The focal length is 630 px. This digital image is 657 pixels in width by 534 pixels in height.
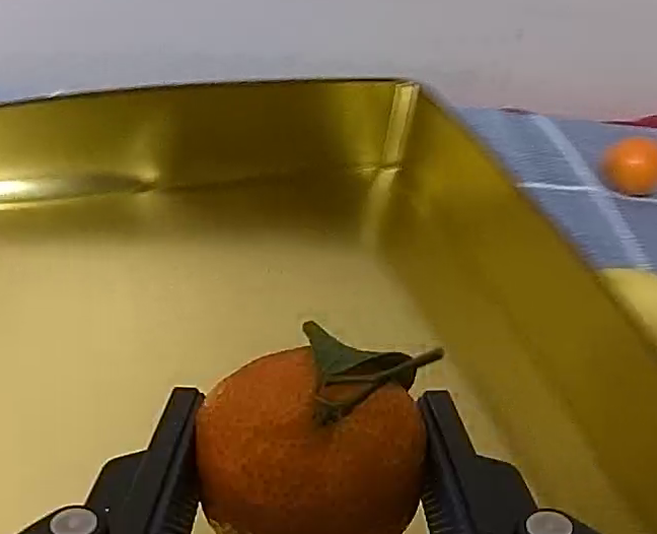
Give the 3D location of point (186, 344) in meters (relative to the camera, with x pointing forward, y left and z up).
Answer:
(0.220, 0.051, -0.028)

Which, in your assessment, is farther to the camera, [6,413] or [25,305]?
[25,305]

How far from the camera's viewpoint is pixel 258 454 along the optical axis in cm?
9.4

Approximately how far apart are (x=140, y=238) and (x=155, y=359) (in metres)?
0.066

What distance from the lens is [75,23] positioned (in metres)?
0.359

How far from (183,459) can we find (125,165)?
0.669 feet

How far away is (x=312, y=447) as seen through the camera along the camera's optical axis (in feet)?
0.308

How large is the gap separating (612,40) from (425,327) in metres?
0.309

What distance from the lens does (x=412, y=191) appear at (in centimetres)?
30.5

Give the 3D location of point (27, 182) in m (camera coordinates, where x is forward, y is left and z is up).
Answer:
(0.258, 0.136, 0.038)

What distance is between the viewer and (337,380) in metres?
0.102

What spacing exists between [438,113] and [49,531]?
24.4 centimetres

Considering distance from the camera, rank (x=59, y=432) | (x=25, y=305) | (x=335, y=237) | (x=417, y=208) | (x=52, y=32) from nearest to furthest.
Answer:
(x=59, y=432)
(x=25, y=305)
(x=335, y=237)
(x=417, y=208)
(x=52, y=32)

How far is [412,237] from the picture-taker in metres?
0.284

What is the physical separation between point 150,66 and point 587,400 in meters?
0.331

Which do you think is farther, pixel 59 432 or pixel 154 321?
pixel 154 321

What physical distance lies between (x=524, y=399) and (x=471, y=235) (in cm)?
7.8

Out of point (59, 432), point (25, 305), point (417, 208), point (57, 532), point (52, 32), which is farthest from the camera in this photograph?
point (52, 32)

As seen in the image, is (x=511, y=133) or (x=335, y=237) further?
(x=511, y=133)

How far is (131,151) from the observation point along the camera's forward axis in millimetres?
267

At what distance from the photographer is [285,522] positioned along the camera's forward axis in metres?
0.092

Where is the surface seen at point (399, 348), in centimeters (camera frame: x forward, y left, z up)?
(23.4, -2.7, -3.1)

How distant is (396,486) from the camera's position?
96 millimetres
